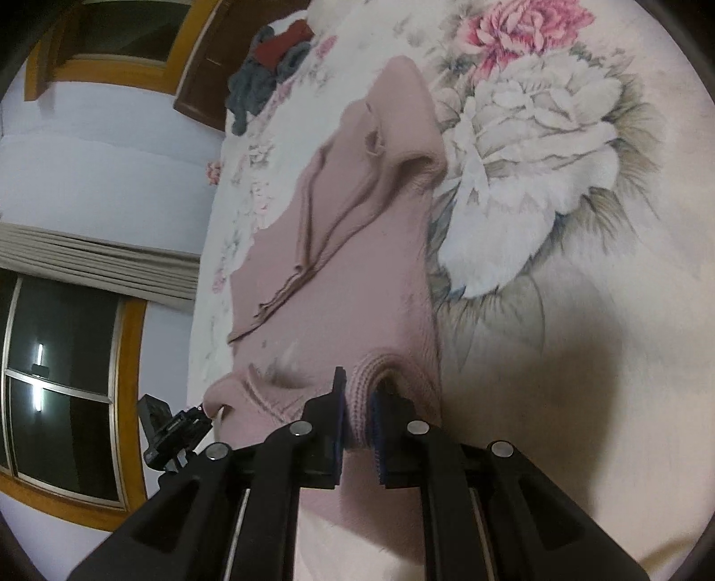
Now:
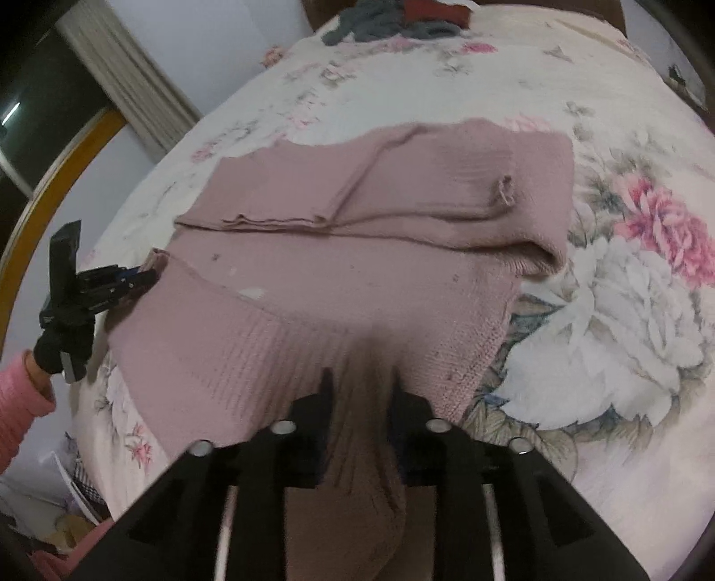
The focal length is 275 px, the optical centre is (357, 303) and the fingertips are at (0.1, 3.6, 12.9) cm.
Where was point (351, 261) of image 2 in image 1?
[329, 279]
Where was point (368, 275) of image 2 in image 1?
[341, 279]
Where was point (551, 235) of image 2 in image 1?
[411, 144]
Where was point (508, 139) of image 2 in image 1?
[365, 102]
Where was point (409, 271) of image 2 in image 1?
[359, 256]
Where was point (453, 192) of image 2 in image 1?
[357, 177]
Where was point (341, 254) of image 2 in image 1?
[325, 279]
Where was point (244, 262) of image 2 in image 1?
[280, 332]
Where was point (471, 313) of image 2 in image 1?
[403, 247]
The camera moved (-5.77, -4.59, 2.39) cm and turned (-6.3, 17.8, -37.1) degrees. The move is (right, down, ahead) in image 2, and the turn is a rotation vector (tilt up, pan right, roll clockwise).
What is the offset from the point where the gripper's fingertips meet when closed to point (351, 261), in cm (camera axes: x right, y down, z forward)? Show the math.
Same point in image 1: (329, 279)
Lens distortion: small
Without the rotation = (329, 279) rotated by (6.3, -17.8, 37.1) degrees = (275, 205)
Disparity in x = 275 − 351 = -76 px
Pixels from centre = 275 − 357 = -82 px
Depth = (focal length × move right − pixels from centre × move ahead) ÷ disparity = (275 × (-5.77) − (-82) × 2.39) ÷ (-76) = (-1586.75 − (-195.98)) ÷ (-76) = -1390.77 ÷ (-76) = 18.3 cm
Right of the camera = (x − centre x) × depth ÷ focal length = (351 − 357) × 18.3 ÷ 275 = -0.4 cm
Down from the camera = (y − centre y) × depth ÷ focal length = (261 − 303) × 18.3 ÷ 275 = -2.8 cm
Offset = (right, down, depth) − fingertips = (-0.4, -2.8, 18.3) − (0.1, 3.6, 12.9) = (-0.5, -6.4, 5.4) cm
Between the fingers? no
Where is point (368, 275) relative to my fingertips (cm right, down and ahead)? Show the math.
Same point in image 1: (341, 279)
Lens distortion: small
Without the rotation = (341, 279) rotated by (6.3, -17.8, 37.1) degrees = (286, 214)
Disparity in x = 286 − 368 = -82 px
Pixels from centre = 286 − 357 = -71 px
Depth = (focal length × move right − pixels from centre × move ahead) ÷ disparity = (275 × (-5.77) − (-71) × 2.39) ÷ (-82) = (-1586.75 − (-169.69)) ÷ (-82) = -1417.06 ÷ (-82) = 17.3 cm
Right of the camera = (x − centre x) × depth ÷ focal length = (368 − 357) × 17.3 ÷ 275 = 0.7 cm
Down from the camera = (y − centre y) × depth ÷ focal length = (275 − 303) × 17.3 ÷ 275 = -1.8 cm
Offset = (right, down, depth) − fingertips = (0.7, -1.8, 17.3) − (0.1, 3.6, 12.9) = (0.6, -5.4, 4.4) cm
Between the fingers? no
